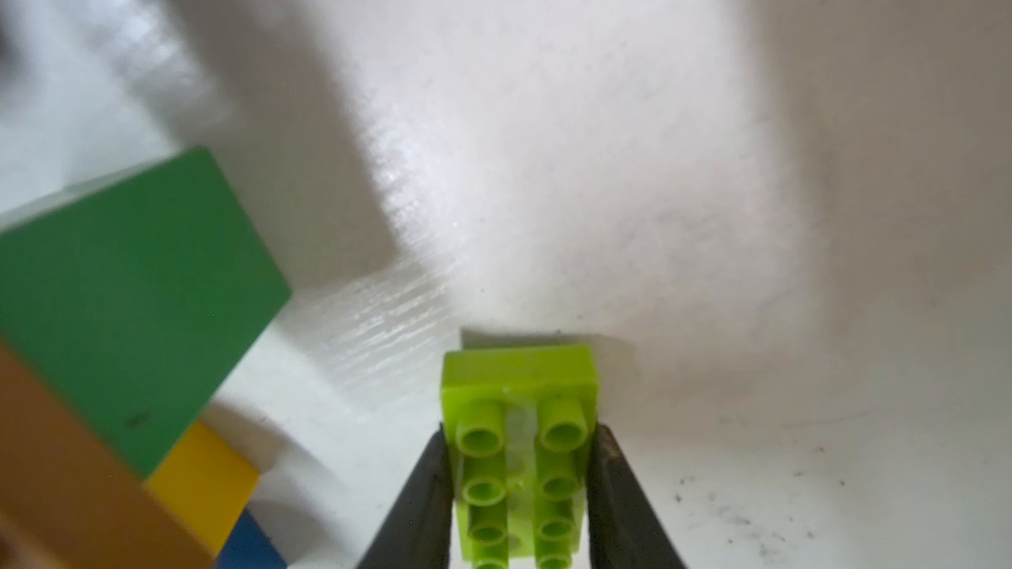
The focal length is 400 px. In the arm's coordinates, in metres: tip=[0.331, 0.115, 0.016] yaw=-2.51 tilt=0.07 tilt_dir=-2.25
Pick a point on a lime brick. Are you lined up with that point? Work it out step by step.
Lime brick: at (519, 377)
Spot straight below the gripper: (512, 456)
Offset right in the picture ≈ 0.001 m
Offset up in the picture ≈ 0.024 m
Picture right, in the arm's axes = (cos(yaw), sin(yaw)) = (cos(-2.51), sin(-2.51)) = (-0.807, -0.590)
Picture up, in the arm's axes = (-sin(yaw), cos(yaw)) = (0.590, -0.807)
Move = offset right × picture right + offset up × picture up = 0.001 × (-0.807, -0.590) + 0.024 × (0.590, -0.807) = (0.013, -0.020) m
New position = tip + move = (0.331, 0.115) + (0.013, -0.020) = (0.344, 0.095) m
Distance to move = √(0.013² + (-0.020)²) = 0.024 m
Lined up (within 0.02 m)? 0.024 ≥ 0.02, so no
